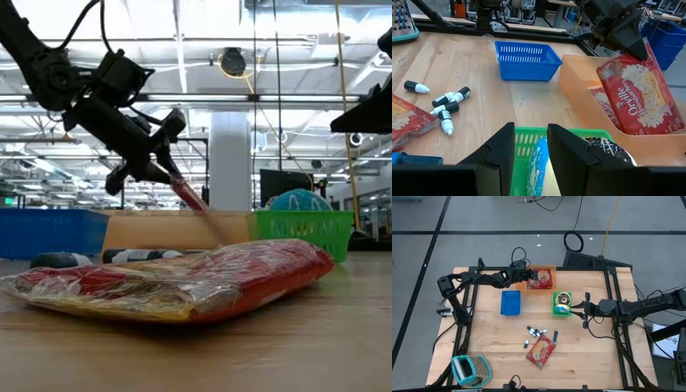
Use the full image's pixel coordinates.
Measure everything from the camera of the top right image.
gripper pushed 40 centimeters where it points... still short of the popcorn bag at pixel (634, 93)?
no
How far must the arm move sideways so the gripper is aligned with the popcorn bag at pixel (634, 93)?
right 19.7 centimeters
